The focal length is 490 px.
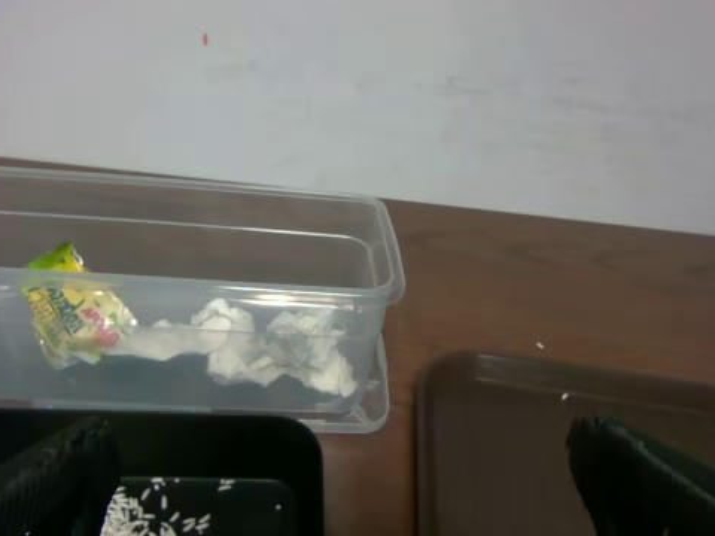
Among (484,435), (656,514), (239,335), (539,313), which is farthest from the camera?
(539,313)

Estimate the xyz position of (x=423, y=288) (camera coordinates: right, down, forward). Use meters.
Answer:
(0.060, 0.019, 0.449)

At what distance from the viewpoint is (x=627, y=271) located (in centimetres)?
51.9

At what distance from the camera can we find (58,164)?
2.007ft

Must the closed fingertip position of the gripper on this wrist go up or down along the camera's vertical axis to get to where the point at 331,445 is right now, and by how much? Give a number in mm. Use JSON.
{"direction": "down", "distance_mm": 73}

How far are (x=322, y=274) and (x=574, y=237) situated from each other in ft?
1.133

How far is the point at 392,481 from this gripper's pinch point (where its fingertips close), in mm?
200

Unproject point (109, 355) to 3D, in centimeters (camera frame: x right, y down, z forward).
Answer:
(-14.3, 5.0, 27.2)

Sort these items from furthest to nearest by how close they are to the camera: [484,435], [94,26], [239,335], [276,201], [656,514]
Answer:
[94,26], [276,201], [484,435], [239,335], [656,514]

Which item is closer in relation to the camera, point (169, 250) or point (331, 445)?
point (331, 445)

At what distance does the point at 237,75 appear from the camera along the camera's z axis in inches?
21.71

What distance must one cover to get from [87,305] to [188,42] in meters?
0.397

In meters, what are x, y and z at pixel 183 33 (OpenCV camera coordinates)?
(-0.194, -0.262, 0.530)

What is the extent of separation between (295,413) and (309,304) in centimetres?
8.4

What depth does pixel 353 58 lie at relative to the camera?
537 mm

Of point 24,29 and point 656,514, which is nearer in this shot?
point 656,514

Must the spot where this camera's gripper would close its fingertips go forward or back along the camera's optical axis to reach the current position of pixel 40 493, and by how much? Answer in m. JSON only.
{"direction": "back", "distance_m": 0.025}

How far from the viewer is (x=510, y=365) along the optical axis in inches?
13.96

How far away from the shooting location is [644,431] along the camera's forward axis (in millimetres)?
326

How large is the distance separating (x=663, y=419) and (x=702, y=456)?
31 millimetres

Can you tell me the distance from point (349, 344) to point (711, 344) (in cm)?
34.2

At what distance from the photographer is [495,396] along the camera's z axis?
33.7cm

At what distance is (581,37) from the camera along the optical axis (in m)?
0.518

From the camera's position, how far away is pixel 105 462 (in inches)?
3.50

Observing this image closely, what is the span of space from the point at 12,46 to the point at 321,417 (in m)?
0.569

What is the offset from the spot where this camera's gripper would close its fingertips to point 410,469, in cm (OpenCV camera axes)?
(3.5, 8.3, 18.6)
